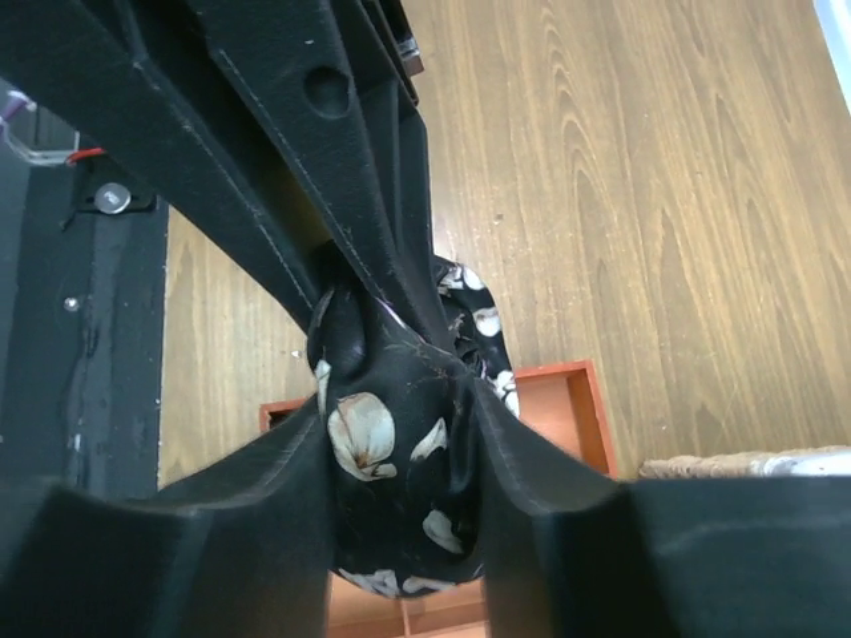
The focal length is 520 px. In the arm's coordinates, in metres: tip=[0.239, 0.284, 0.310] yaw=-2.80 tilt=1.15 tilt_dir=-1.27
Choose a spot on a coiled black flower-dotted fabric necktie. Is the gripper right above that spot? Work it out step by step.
Coiled black flower-dotted fabric necktie: pixel (394, 395)
Spot straight below the gripper: (389, 442)
Offset right in the picture ≈ -0.006 m
Offset up in the picture ≈ -0.007 m (measured parallel to the ground, though from here the point appears above the landing spot)
Picture right, in the arm's axes = (cos(yaw), sin(yaw)) = (cos(-2.80), sin(-2.80)) = (-0.942, -0.335)
Picture up, in the arm's axes = (-sin(yaw), cos(yaw)) = (0.335, -0.942)
Move = offset right × picture right + offset up × picture up = -0.006 × (-0.942, -0.335) + (-0.007) × (0.335, -0.942) = (0.003, 0.009) m
Target = tip + move = (0.239, 0.284) + (0.003, 0.009) = (0.242, 0.293) m
Length of the move = √(0.003² + 0.009²) = 0.009 m
Lined up (within 0.02 m)? 0.009 < 0.02, so yes
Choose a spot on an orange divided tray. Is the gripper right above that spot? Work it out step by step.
Orange divided tray: pixel (560, 392)
Spot straight below the gripper: (389, 442)
Offset right in the picture ≈ 0.146 m
Offset up in the picture ≈ 0.041 m
Picture right, in the arm's axes = (cos(yaw), sin(yaw)) = (cos(-2.80), sin(-2.80)) = (-0.942, -0.335)
Picture up, in the arm's axes = (-sin(yaw), cos(yaw)) = (0.335, -0.942)
Move = offset right × picture right + offset up × picture up = 0.146 × (-0.942, -0.335) + 0.041 × (0.335, -0.942) = (-0.124, -0.088) m
Target = tip + move = (0.239, 0.284) + (-0.124, -0.088) = (0.115, 0.196) m
Length of the move = √((-0.124)² + (-0.088)²) = 0.152 m
Lined up (within 0.02 m)? 0.152 ≥ 0.02, so no
